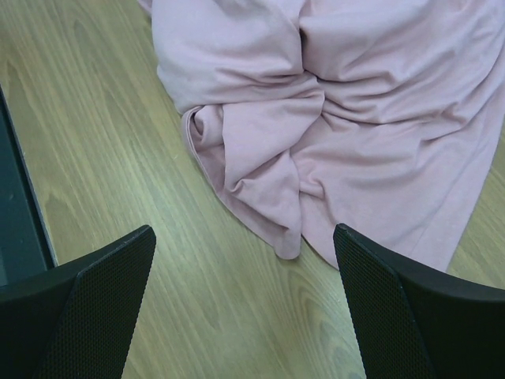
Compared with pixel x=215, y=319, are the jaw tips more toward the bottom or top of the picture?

Top.

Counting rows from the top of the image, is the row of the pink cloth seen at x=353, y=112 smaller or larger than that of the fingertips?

Smaller.

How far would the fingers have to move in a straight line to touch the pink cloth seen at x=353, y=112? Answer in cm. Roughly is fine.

~19 cm.

